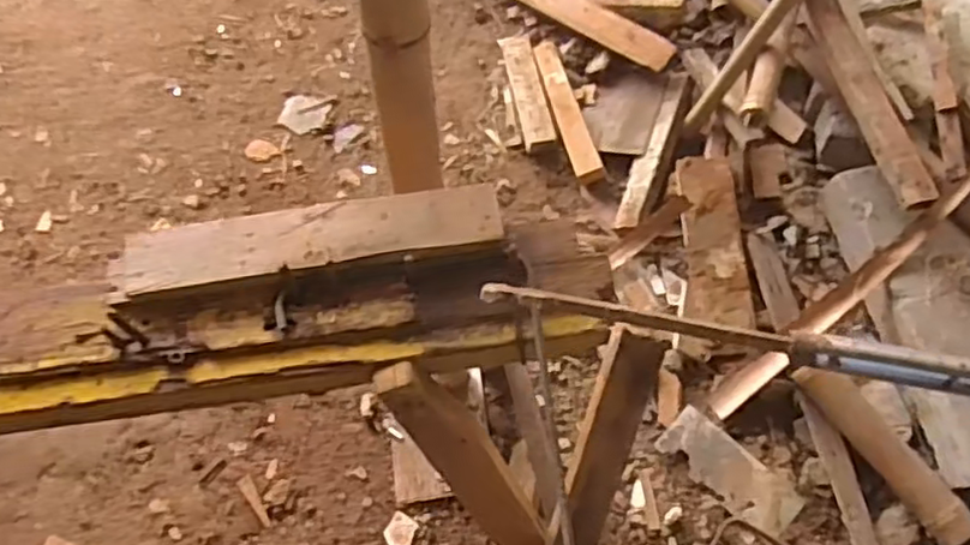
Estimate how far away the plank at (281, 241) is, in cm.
70.2
